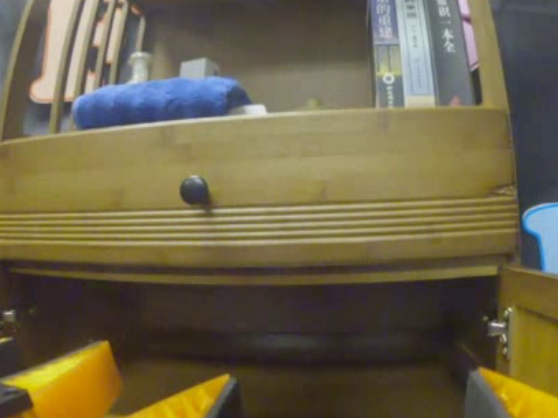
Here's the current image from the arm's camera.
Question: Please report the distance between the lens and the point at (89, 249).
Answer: 14.9 inches

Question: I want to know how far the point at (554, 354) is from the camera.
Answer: 9.6 inches

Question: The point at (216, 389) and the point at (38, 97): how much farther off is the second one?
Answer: 25.2 inches

